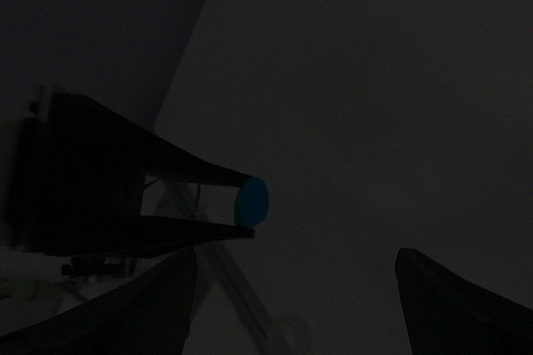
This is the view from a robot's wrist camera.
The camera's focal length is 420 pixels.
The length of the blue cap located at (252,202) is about 1.3in.
